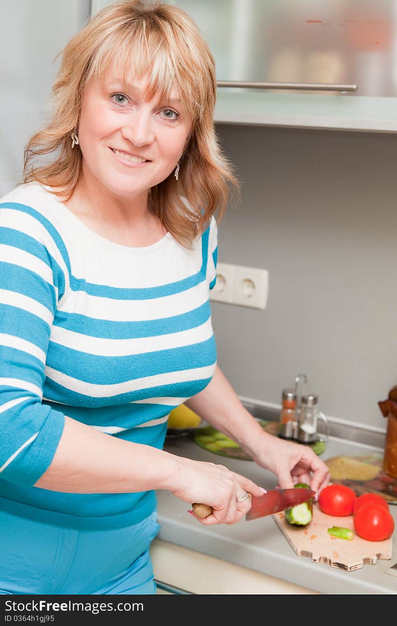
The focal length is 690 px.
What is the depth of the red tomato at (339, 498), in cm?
120.8
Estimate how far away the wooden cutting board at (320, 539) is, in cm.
110.7
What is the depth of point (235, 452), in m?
1.495
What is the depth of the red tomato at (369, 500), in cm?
119.4
